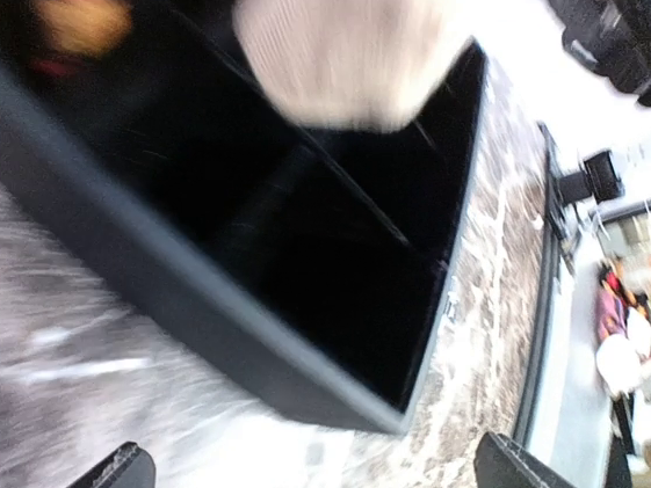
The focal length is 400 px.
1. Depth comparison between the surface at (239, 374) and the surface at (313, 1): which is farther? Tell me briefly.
The surface at (239, 374) is further away.
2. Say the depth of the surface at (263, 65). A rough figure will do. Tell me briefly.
Its depth is about 77 mm.
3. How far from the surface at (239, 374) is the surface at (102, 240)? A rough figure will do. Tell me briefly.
Roughly 79 mm in a straight line.
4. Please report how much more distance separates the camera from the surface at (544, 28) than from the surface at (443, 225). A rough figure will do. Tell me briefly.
About 422 mm.
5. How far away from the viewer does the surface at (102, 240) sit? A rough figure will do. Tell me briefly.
Depth: 107 mm.
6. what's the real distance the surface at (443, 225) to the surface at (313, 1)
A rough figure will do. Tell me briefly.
About 146 mm, straight-line.
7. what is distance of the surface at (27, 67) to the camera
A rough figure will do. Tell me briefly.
That's 121 mm.
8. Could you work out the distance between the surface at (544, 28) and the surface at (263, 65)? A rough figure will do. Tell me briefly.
Somewhere around 797 mm.
